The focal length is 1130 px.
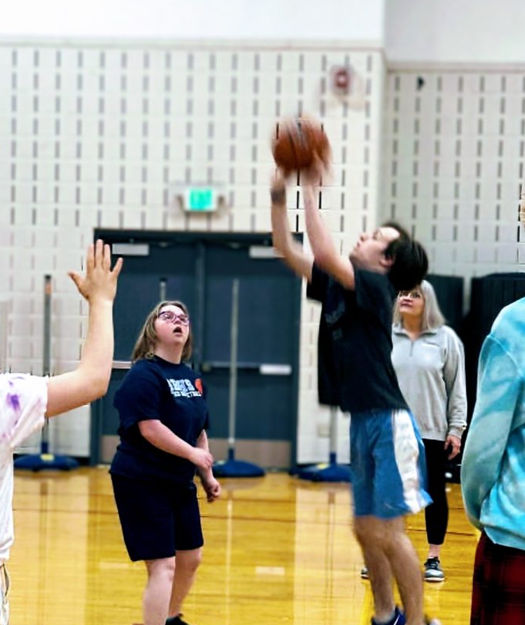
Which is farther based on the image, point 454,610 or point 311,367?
point 311,367

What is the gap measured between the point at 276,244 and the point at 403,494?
2.75 feet

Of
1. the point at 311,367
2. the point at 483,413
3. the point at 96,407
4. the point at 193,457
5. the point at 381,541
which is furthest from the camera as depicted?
the point at 311,367

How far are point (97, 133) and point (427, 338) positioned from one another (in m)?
7.00

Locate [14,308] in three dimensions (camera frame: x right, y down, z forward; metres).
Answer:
(-1.29, -0.02, 5.88)

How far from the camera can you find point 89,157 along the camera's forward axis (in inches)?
415

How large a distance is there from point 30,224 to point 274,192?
752 centimetres

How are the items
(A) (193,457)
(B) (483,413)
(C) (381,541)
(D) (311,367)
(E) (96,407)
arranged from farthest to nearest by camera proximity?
1. (D) (311,367)
2. (E) (96,407)
3. (A) (193,457)
4. (C) (381,541)
5. (B) (483,413)

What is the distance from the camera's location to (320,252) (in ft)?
10.8

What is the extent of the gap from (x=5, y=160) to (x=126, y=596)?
5.78 meters

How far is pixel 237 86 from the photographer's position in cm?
1047

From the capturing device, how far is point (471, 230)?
36.0 ft

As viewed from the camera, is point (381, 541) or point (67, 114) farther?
point (67, 114)

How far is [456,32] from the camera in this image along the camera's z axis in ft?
36.5

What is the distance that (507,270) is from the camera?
15.9 ft

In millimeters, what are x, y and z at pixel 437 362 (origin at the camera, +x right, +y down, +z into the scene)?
(622, 176, 4045)

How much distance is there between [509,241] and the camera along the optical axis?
4.17 metres

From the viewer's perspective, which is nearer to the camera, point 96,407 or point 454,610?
point 454,610

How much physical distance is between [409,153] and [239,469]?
161 inches

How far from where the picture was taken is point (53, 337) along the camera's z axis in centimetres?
668

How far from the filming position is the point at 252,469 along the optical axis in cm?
871

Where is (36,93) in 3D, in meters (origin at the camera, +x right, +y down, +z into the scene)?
(-2.11, -2.04, 10.49)

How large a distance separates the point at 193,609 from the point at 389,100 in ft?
22.2
